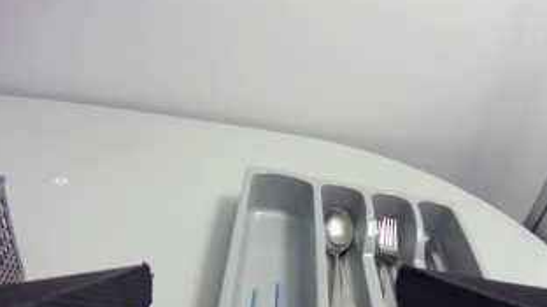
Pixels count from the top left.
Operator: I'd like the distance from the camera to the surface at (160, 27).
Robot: ~26.7 inches
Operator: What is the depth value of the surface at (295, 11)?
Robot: ~26.3 inches
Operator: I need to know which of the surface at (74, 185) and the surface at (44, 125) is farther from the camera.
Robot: the surface at (44, 125)
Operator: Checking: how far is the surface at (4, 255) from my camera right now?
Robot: ~11.3 inches
